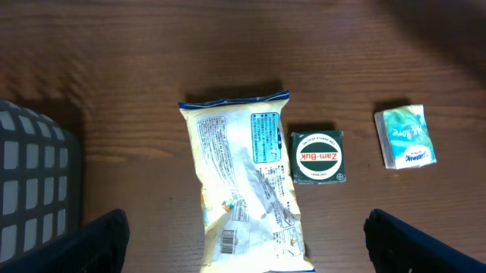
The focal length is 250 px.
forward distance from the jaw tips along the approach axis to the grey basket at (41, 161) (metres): 0.129
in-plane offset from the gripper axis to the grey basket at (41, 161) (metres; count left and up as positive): [0.196, -0.053]
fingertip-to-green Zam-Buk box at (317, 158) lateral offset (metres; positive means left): -0.088
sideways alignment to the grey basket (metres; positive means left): 0.196
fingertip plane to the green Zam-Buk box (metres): 0.185
